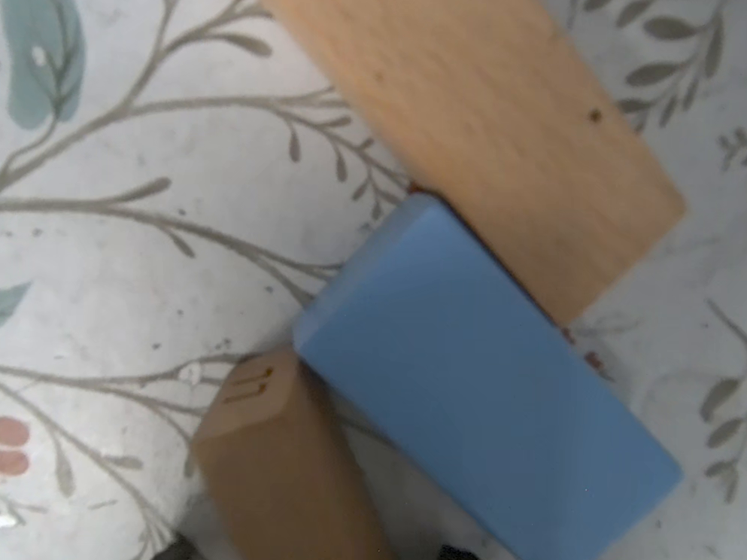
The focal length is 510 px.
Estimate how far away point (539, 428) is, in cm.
8.0
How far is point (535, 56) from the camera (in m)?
0.069
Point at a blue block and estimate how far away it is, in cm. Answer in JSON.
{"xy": [425, 334], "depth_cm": 7.5}
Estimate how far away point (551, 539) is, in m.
0.084
